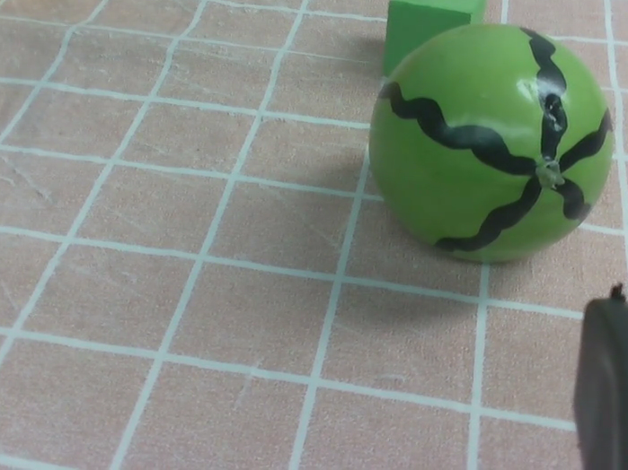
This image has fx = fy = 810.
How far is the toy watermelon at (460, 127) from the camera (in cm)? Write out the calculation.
Actual size ≈ 7.2 cm
Edge pixels: (382, 89), (599, 194)
Size in the image = √((599 - 382)² + (194 - 89)²) = 241 px
Distance from the camera = focal length · actual size / size in the image = 810 · 7.2 / 241 = 24.2 cm
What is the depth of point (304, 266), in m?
0.279
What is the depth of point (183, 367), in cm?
25.1
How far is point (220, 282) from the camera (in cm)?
27.5
